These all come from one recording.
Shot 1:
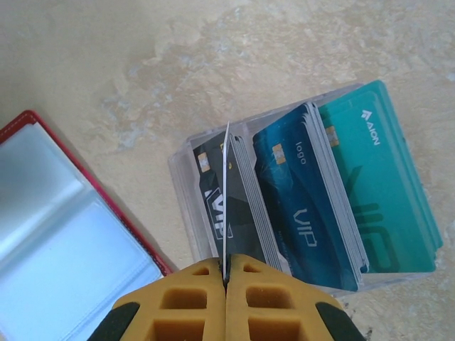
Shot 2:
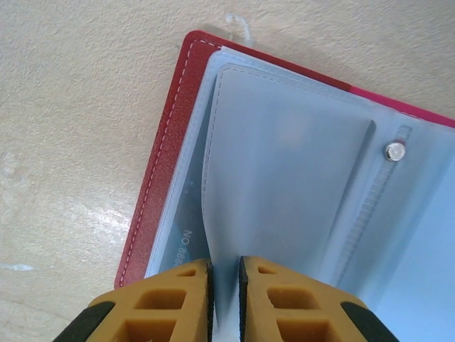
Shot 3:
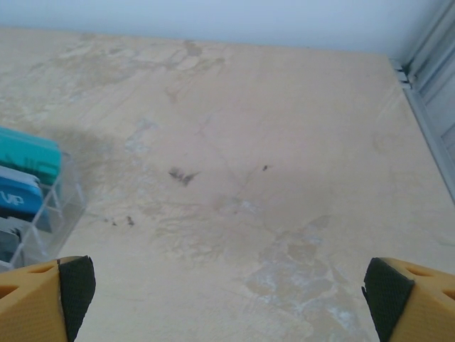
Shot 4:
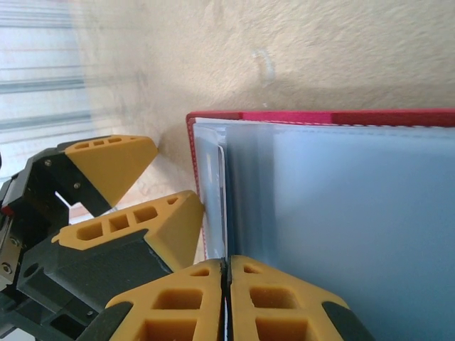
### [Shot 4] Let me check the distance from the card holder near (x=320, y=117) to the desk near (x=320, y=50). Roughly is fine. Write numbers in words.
Two centimetres

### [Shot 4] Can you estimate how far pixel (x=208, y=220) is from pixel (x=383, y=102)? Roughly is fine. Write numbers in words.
Ten centimetres

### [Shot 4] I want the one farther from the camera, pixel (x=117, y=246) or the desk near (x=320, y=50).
Pixel (x=117, y=246)

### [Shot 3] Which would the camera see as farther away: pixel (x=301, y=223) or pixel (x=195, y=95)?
Pixel (x=195, y=95)

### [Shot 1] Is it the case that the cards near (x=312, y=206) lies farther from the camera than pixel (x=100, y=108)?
No

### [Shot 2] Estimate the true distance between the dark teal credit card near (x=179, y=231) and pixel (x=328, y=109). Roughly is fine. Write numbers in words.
Seven centimetres

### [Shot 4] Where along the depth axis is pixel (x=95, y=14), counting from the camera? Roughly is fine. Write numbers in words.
Thirty-one centimetres

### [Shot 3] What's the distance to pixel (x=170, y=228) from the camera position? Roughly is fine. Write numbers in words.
Twenty-nine centimetres

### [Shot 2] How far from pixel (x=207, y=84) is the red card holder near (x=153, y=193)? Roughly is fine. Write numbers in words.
Five centimetres

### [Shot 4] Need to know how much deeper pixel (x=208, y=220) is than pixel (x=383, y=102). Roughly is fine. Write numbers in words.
Eight centimetres

